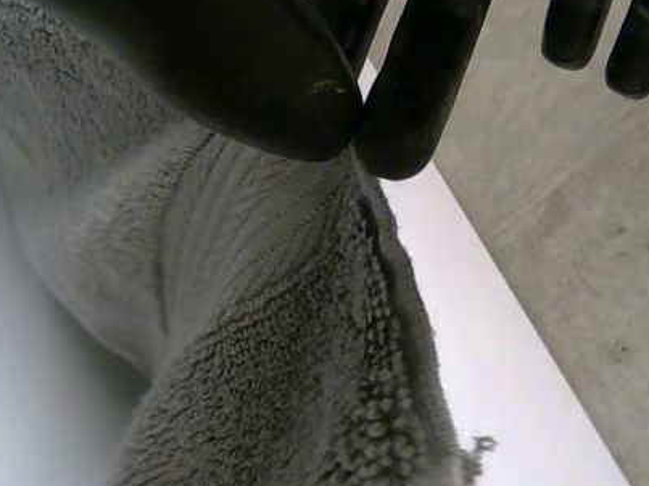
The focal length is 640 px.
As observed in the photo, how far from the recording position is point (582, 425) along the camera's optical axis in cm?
68.2

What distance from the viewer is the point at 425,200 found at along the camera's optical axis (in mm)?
788

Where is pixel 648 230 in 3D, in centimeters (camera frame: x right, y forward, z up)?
(36.2, 67.8, 1.3)

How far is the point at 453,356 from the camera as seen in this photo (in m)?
0.599

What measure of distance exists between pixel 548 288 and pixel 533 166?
0.156 meters

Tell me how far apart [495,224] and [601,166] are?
154 millimetres

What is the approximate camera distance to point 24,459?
0.932 ft

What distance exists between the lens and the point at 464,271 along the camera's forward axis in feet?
2.391

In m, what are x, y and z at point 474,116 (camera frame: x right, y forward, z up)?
(0.206, 0.853, 0.173)

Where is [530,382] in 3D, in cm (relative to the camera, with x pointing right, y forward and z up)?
(22.2, 66.9, -15.0)

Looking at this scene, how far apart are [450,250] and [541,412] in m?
0.209

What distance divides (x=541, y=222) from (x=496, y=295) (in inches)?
4.41

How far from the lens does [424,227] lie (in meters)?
0.732

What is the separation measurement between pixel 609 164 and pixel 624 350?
21.5 cm

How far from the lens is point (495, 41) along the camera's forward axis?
839 mm

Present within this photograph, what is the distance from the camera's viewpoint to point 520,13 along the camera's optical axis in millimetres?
815

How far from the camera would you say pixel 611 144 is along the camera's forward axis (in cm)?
71.6

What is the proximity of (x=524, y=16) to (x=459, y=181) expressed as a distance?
23.3 centimetres
